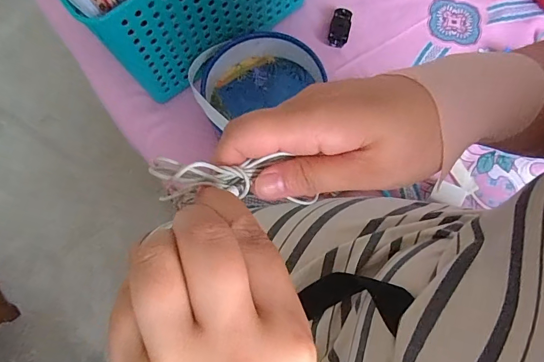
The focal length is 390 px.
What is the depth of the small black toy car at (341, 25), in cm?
64.4
